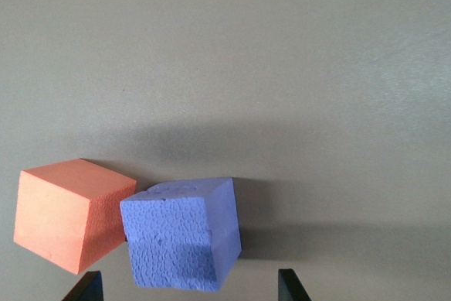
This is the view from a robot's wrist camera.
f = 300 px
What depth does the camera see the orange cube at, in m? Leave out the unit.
0.20
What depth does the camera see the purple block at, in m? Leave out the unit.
0.17
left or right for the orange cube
left
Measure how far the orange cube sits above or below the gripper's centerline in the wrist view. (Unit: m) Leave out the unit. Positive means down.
-0.02
